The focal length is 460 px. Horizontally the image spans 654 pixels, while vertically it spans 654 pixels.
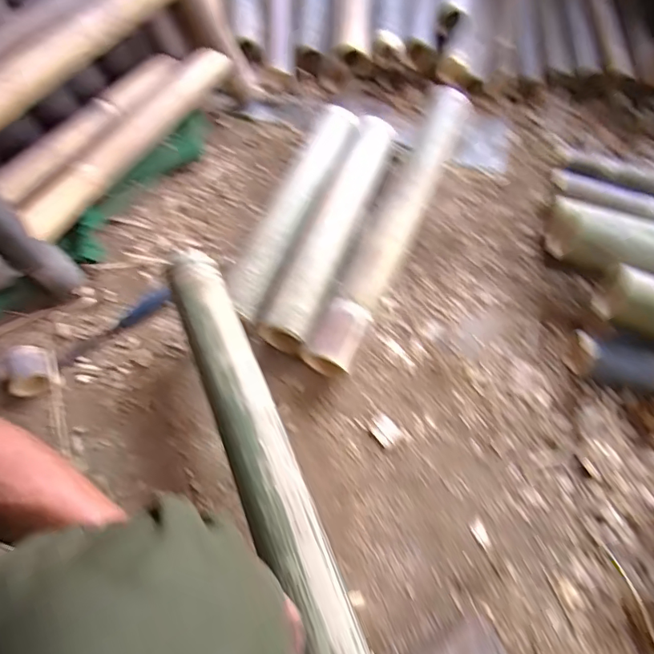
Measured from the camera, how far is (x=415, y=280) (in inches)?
31.60

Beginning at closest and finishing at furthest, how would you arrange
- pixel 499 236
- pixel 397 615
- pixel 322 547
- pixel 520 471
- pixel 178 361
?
pixel 322 547
pixel 397 615
pixel 520 471
pixel 178 361
pixel 499 236

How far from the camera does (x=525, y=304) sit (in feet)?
2.572

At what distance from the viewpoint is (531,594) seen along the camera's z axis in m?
0.578

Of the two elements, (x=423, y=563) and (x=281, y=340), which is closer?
(x=423, y=563)

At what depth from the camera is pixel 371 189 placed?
2.766 ft

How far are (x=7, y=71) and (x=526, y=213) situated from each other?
0.873m

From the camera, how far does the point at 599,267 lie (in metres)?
0.709

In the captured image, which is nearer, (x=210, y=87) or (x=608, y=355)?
(x=608, y=355)

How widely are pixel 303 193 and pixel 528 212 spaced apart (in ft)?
1.419

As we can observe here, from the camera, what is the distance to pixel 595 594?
57.2cm

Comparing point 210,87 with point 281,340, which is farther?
point 210,87

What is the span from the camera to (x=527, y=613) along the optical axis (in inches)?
22.15

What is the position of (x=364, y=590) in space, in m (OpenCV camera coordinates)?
(0.046, 0.326, 0.571)

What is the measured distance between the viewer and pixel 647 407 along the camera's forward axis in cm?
68.2

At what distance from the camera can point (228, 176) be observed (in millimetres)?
907

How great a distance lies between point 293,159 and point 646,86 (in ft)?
2.434

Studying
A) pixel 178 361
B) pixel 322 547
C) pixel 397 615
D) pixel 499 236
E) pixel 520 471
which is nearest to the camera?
pixel 322 547

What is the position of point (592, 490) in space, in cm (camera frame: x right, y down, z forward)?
(36.4, 22.4, 63.2)

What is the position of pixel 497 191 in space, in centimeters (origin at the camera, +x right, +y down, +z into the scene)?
(33.1, -26.4, 89.9)

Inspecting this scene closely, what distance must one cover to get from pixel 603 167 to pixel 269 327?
0.707m

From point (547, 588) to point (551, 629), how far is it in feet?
0.152

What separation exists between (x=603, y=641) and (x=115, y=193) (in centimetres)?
98.9
